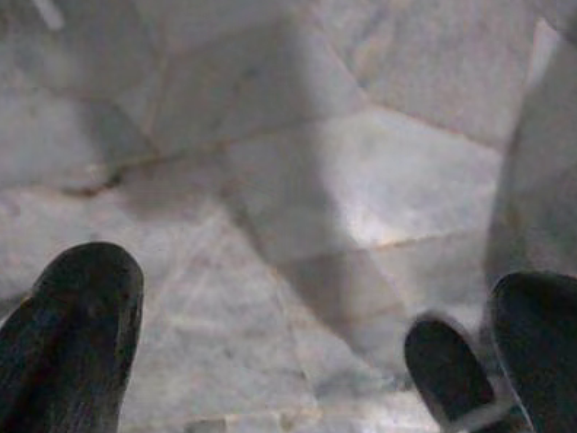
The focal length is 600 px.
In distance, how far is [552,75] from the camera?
0.62 metres

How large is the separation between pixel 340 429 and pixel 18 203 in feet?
1.50

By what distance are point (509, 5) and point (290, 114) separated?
0.26 metres

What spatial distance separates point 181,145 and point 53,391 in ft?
2.07

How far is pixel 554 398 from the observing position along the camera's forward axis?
0.271 feet

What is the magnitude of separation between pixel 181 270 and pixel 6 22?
1.248ft

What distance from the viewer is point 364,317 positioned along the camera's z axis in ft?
2.06

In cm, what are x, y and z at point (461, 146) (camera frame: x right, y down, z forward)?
(18.2, -7.4, 63.1)

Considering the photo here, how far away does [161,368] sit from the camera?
65.2 centimetres

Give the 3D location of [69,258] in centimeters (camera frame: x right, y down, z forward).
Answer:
(-3.5, 0.7, 9.3)

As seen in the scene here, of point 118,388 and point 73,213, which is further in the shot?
point 73,213

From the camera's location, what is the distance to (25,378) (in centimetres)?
6.1

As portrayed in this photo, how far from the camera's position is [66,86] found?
706mm

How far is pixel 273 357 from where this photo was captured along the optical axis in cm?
63.7

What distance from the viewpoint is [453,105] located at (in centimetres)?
63.6

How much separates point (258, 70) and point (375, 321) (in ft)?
1.01

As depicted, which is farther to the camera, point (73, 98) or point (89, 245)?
point (73, 98)

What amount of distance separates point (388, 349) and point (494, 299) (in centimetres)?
54.3

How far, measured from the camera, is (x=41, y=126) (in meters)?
0.70

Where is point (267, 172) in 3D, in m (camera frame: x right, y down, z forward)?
(-0.024, -0.048, 0.660)
